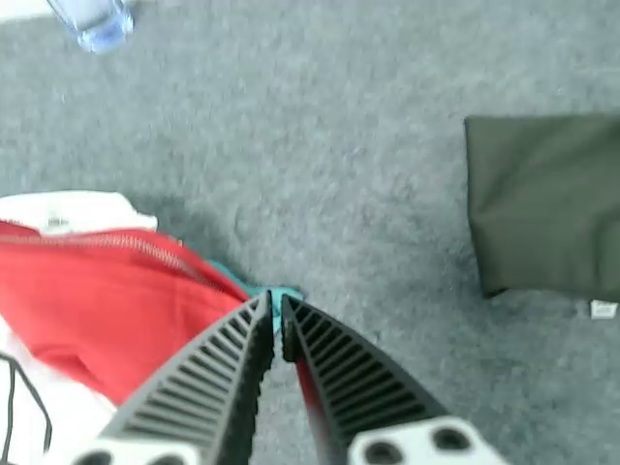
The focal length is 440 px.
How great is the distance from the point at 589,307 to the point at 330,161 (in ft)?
0.713

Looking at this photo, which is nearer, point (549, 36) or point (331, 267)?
point (331, 267)

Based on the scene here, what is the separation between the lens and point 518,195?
338mm

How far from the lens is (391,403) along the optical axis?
88 millimetres

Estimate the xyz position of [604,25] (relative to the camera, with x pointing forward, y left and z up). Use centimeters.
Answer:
(39.4, -26.9, 18.9)

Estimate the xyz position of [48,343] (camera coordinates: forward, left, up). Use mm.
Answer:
(251, 148, -63)

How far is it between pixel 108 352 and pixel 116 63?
321 millimetres

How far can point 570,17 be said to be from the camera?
1.320 feet

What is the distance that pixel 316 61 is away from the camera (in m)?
0.414

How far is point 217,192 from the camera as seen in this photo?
370 millimetres

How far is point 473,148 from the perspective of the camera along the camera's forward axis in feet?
1.178

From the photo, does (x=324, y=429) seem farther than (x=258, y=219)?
No

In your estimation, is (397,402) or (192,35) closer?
(397,402)

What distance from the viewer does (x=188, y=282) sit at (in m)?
0.281

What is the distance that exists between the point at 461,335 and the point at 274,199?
0.579 feet

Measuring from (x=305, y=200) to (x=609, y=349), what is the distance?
23.7 cm

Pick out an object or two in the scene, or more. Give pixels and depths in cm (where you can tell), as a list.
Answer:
- teal cloth (278, 292)
- white shirt (68, 207): 32.8 cm
- red shirt (108, 292): 25.7 cm

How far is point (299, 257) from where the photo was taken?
0.340 meters
